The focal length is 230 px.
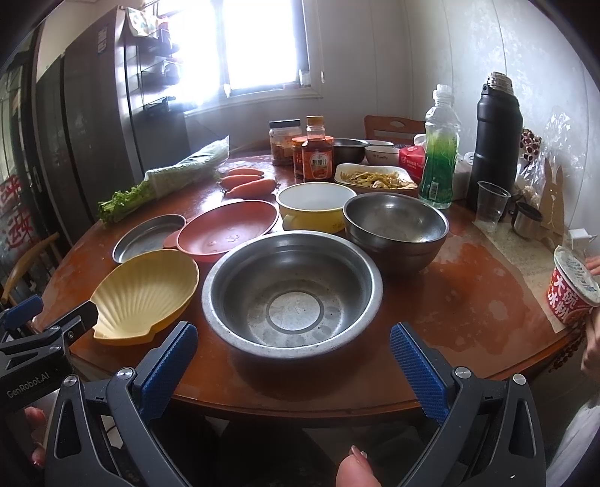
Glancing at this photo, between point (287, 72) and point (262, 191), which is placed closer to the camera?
point (262, 191)

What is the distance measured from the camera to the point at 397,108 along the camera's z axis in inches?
47.70

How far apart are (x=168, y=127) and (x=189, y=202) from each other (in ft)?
3.29

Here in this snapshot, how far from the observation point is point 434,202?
0.36 metres

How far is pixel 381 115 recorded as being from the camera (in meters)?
1.25

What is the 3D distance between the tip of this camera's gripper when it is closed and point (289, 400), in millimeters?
69

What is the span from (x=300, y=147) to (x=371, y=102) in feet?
3.77

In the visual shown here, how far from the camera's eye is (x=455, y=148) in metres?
0.30

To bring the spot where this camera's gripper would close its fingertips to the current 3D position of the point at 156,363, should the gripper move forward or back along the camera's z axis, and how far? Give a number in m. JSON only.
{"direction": "back", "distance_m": 0.057}

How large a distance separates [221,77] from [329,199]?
1486 mm

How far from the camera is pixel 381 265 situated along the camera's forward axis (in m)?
0.21

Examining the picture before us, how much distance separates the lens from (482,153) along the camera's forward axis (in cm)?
29.9

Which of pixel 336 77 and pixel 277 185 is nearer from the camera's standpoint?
pixel 277 185

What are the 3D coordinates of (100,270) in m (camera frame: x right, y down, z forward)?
(-0.329, 0.024, 0.286)

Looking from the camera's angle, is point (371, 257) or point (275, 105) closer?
point (371, 257)

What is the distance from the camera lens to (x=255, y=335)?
19.3 cm

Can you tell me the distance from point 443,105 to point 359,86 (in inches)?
47.75

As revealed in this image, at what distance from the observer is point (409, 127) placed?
1.09 m

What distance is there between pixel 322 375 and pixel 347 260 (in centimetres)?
10.9

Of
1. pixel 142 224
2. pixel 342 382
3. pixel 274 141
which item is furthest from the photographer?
pixel 274 141

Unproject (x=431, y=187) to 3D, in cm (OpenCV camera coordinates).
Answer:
(24.6, -12.6, 35.5)

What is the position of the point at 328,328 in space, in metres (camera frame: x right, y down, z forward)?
(0.028, 0.063, 0.193)

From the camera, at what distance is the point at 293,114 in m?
1.28

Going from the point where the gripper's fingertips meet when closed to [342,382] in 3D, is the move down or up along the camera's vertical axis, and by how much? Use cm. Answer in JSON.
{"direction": "down", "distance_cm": 5.8}

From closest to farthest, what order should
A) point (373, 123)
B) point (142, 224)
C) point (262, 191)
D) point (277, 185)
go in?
point (142, 224)
point (262, 191)
point (277, 185)
point (373, 123)

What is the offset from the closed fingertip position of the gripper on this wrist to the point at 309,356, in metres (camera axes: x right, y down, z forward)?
(0.007, 0.023, 0.000)

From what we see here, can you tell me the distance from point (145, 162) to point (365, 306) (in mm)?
1215
